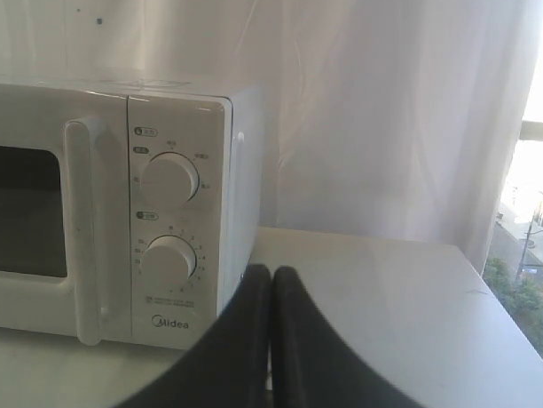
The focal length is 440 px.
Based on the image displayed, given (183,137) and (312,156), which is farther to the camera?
(312,156)

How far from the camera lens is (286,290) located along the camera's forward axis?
101 mm

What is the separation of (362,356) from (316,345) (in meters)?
0.432

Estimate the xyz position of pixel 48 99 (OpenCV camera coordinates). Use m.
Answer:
(-0.180, -0.085, 0.353)

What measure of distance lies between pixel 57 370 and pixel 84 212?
166mm

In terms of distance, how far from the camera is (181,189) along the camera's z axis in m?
0.365

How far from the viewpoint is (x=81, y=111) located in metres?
0.355

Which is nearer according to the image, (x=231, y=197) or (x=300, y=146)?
(x=231, y=197)

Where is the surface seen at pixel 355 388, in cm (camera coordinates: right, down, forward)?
(1.3, 2.7, 6.7)

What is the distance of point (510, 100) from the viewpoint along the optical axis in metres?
0.729

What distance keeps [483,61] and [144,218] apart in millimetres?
618

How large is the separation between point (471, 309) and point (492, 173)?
294 millimetres

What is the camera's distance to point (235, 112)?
0.384m

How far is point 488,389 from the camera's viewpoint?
44.3cm

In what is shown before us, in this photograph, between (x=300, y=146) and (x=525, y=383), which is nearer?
(x=525, y=383)

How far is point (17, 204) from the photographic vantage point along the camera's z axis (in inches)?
16.45

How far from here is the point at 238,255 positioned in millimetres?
524

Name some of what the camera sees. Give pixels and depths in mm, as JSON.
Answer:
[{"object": "knobs", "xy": [169, 179], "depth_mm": 362}, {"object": "white curtain", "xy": [379, 103], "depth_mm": 754}]
